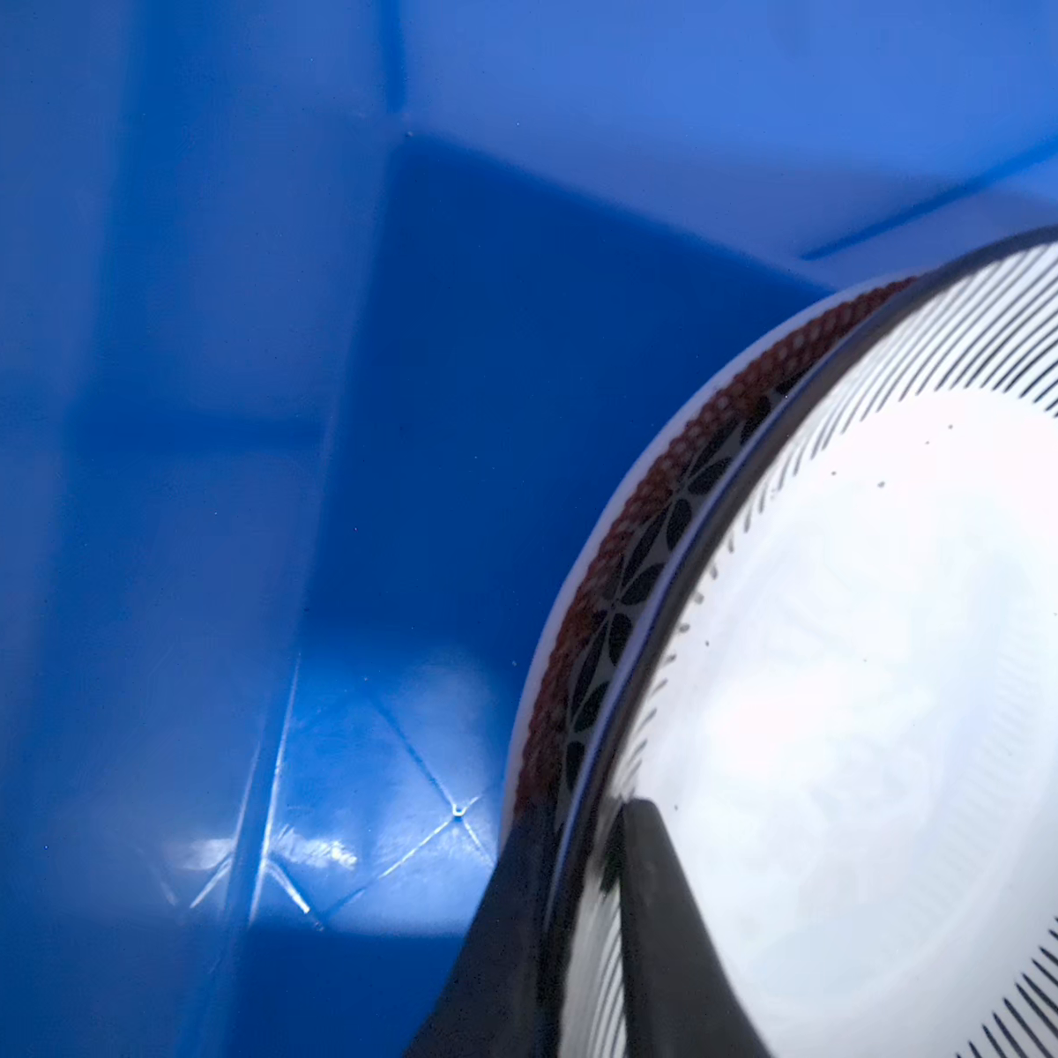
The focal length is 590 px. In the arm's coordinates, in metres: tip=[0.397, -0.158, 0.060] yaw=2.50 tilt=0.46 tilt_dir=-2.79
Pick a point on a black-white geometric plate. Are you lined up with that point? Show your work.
Black-white geometric plate: pixel (942, 718)
Going straight down, the gripper lands at: (571, 850)
Gap right in the image: about 0.100 m
Gap up in the image: about -0.002 m
Image right, in the arm's axes = (cos(yaw), sin(yaw)) = (cos(2.50), sin(2.50)) = (-0.801, 0.598)
Image up, in the arm's axes = (-sin(yaw), cos(yaw)) = (-0.598, -0.801)
Move = gap right * image right + gap up * image up = 0.100 * (-0.801, 0.598) + (-0.002) * (-0.598, -0.801) = (-0.079, 0.061) m
New position = tip + move = (0.397, -0.158) + (-0.079, 0.061) = (0.318, -0.097) m
Length of the move = sqrt((-0.079)^2 + 0.061^2) = 0.100 m
Lined up (within 0.02 m)? 0.100 >= 0.02, so no
